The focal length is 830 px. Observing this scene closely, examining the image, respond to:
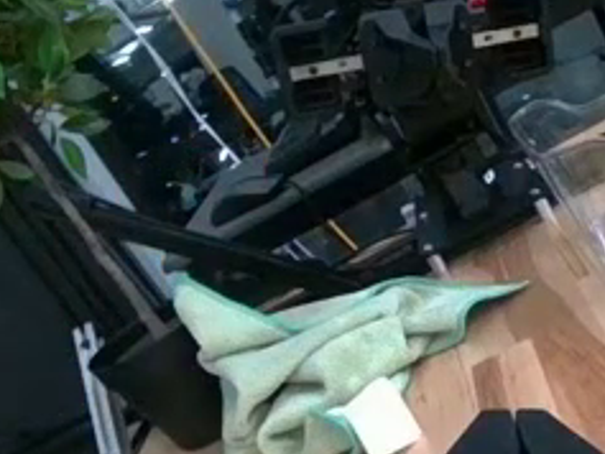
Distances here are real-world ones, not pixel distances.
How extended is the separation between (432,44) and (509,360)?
0.716ft

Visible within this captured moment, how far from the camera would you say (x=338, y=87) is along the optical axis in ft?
1.978

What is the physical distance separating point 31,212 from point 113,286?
0.294 ft

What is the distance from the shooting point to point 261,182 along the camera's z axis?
4.188 ft

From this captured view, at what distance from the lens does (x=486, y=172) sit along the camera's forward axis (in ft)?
2.472

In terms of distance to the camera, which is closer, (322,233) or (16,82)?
(16,82)

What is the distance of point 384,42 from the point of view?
1.904ft

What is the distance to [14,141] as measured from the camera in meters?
0.675

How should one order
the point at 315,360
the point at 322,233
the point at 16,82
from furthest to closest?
the point at 322,233, the point at 16,82, the point at 315,360

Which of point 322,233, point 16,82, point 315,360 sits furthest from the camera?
point 322,233

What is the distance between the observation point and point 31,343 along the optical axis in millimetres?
1044

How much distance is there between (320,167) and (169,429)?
2.015ft

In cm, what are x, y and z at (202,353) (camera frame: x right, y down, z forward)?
(-6.9, 9.1, 61.0)

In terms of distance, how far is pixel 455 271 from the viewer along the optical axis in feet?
2.370

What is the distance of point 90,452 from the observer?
881mm

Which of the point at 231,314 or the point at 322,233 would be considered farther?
the point at 322,233

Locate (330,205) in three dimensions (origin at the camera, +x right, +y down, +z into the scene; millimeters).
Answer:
(43, -29, 1192)

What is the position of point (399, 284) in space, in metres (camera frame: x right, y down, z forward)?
(0.080, 0.047, 0.679)

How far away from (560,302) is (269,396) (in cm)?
21.2

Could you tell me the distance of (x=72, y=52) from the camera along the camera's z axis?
66.4cm

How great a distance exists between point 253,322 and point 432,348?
0.426 ft

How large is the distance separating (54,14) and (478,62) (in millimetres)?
302
